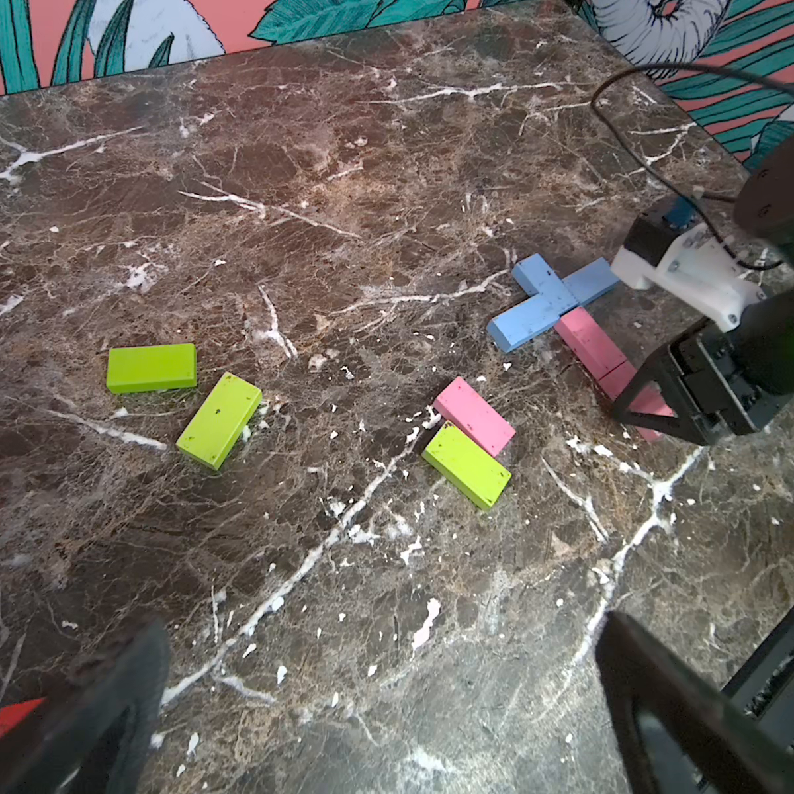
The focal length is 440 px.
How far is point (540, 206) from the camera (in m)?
0.479
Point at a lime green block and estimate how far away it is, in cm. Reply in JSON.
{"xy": [468, 467], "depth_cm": 32.4}
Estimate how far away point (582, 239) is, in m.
0.468
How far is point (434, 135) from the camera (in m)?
0.501
